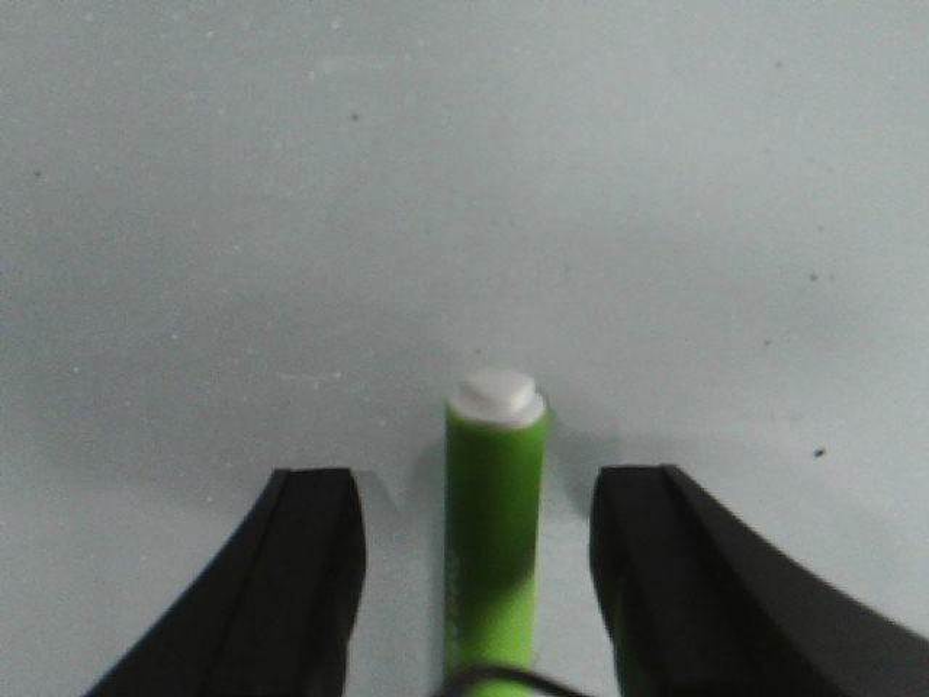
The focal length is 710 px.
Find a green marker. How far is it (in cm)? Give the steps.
Position in the image: (494, 523)
Opposite edges: (444, 525), (537, 527)
Apparent size = √((537 - 444)² + (527 - 525)²) = 93 px
Real size ≈ 1.6 cm
Distance = focal length × real size / apparent size = 710 × 1.6 / 93 = 12.2 cm
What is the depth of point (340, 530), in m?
0.10
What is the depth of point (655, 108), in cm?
11.1
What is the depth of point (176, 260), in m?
0.11
